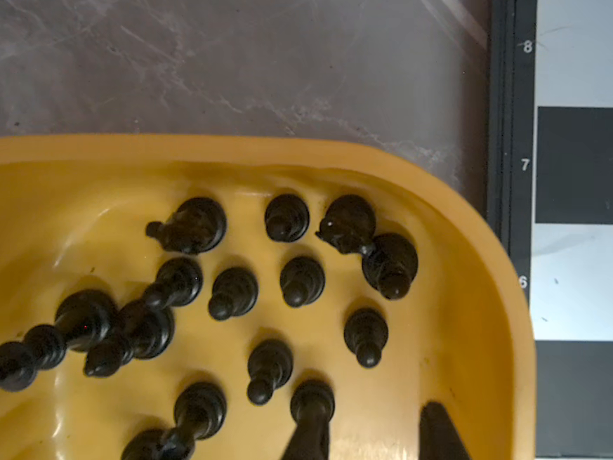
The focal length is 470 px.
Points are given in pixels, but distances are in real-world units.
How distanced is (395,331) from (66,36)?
15.4 cm

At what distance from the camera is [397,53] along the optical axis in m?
0.162

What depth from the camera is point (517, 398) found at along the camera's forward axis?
109 millimetres

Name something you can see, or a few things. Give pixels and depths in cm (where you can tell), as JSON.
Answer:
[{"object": "yellow tray", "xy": [155, 146]}, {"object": "black pawn", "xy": [312, 399], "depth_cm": 17.7}]

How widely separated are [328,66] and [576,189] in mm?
94

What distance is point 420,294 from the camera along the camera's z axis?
170 millimetres

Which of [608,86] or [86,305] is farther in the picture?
[86,305]

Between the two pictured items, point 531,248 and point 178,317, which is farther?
point 178,317

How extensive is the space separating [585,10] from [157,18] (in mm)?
147

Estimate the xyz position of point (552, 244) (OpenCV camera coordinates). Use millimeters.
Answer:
(80, 5, 145)

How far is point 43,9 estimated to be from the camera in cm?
17.7

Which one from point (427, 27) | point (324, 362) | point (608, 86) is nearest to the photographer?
point (608, 86)

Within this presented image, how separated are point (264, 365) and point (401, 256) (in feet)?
0.195

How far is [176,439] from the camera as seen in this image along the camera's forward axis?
165mm

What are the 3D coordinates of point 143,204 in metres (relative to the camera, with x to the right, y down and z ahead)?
(-0.056, -0.010, 0.179)

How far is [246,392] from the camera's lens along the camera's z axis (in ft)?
0.567

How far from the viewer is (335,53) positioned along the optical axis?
0.541 ft

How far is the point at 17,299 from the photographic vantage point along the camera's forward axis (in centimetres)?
17.3
